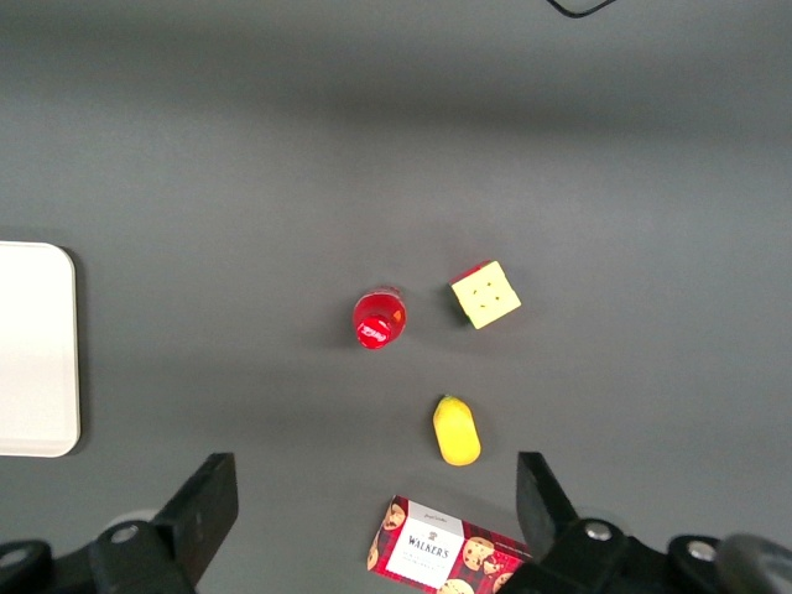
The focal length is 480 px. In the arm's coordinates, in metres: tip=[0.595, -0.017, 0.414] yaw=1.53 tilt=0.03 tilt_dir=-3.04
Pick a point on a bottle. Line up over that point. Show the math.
Bottle: pixel (380, 312)
Where the gripper would land: (393, 329)
Error right in the image: about -0.012 m
Error up in the image: about 0.015 m
Image right, in the arm's axes = (cos(yaw), sin(yaw)) = (cos(1.53), sin(1.53)) = (0.041, 0.999)
Image up, in the arm's axes = (-sin(yaw), cos(yaw)) = (-0.999, 0.041)
Move = error right * image right + error up * image up = -0.012 * (0.041, 0.999) + 0.015 * (-0.999, 0.041) = (-0.015, -0.011) m
Goal = tip + move = (0.595, -0.017) + (-0.015, -0.011) = (0.580, -0.028) m
Length of the move = sqrt((-0.015)^2 + (-0.011)^2) = 0.019 m
Lined up to begin with (within 0.02 m)? 0.019 < 0.02, so yes
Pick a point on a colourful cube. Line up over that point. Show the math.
Colourful cube: pixel (485, 293)
Where the gripper would land: (393, 329)
Error right in the image: about 0.098 m
Error up in the image: about 0.020 m
Image right, in the arm's axes = (cos(yaw), sin(yaw)) = (cos(1.53), sin(1.53)) = (0.041, 0.999)
Image up, in the arm's axes = (-sin(yaw), cos(yaw)) = (-0.999, 0.041)
Move = error right * image right + error up * image up = 0.098 * (0.041, 0.999) + 0.020 * (-0.999, 0.041) = (-0.016, 0.099) m
Goal = tip + move = (0.595, -0.017) + (-0.016, 0.099) = (0.579, 0.082) m
Length of the move = sqrt((-0.016)^2 + 0.099^2) = 0.100 m
Lined up to begin with (within 0.02 m)? 0.100 >= 0.02, so no
